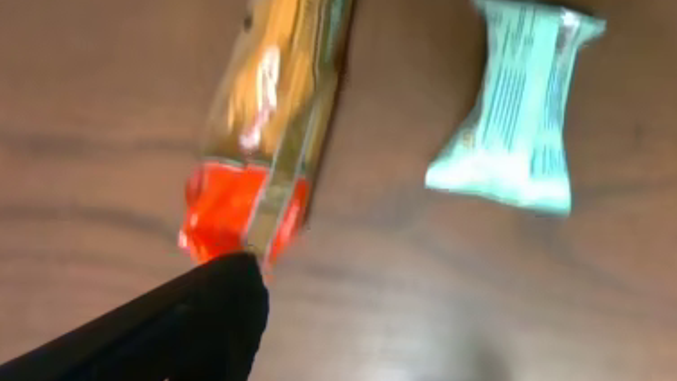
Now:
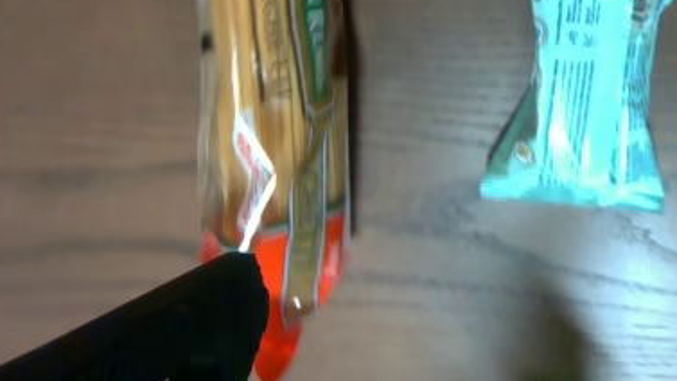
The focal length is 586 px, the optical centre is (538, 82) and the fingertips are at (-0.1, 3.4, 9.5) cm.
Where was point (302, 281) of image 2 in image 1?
[265, 224]
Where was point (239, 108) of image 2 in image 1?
[272, 46]
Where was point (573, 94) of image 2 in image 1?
[510, 95]
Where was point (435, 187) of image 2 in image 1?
[383, 187]
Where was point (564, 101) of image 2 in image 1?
[503, 99]
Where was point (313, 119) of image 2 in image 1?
[315, 81]
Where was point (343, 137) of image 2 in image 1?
[325, 119]
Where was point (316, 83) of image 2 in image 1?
[325, 56]
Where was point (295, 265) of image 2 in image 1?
[264, 206]
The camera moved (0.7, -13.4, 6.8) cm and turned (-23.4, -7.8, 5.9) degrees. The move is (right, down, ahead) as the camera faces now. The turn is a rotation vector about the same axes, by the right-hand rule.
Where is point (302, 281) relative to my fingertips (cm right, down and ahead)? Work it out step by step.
Match in image 1: (265, 224)
Lens distortion: small
Corrected for the turn = (265, 224) rotated by (23.4, 7.8, -5.9) degrees = (365, 2)
Shift in y = 2 - 281 = -279 px
Pixels from centre = 2 - 82 = -80 px
Depth = (focal length * move down - pixels from centre * move ahead) / shift = (586 * (-13.4) - (-80) * 6.8) / (-279) = (-7852.4 - (-544)) / (-279) = -7308.4 / (-279) = 26.2 cm
Right of the camera = (x - centre x) * depth / focal length = (302 - 538) * 26.2 / 586 = -10.6 cm
Down from the camera = (y - centre y) * depth / focal length = (281 - 82) * 26.2 / 586 = 8.9 cm
Offset = (right, down, depth) - fingertips = (-10.6, 8.9, 26.2) - (-0.1, 3.4, 9.5) = (-10.5, 5.5, 16.7) cm
Between the fingers? no
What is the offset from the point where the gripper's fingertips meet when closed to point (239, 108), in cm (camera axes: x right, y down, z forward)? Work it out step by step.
Match in image 1: (272, 46)
Lens distortion: small
Corrected for the turn = (272, 46) rotated by (23.4, 7.8, -5.9) degrees = (327, -179)
Shift in y = -179 - 108 = -287 px
Pixels from centre = -179 - 82 = -261 px
Depth = (focal length * move down - pixels from centre * move ahead) / shift = (586 * (-13.4) - (-261) * 6.8) / (-287) = (-7852.4 - (-1774.8)) / (-287) = -6077.6 / (-287) = 21.2 cm
Right of the camera = (x - centre x) * depth / focal length = (239 - 538) * 21.2 / 586 = -10.8 cm
Down from the camera = (y - centre y) * depth / focal length = (108 - 82) * 21.2 / 586 = 0.9 cm
Offset = (right, down, depth) - fingertips = (-10.8, 0.9, 21.2) - (-0.1, 3.4, 9.5) = (-10.7, -2.5, 11.7) cm
Between the fingers? no
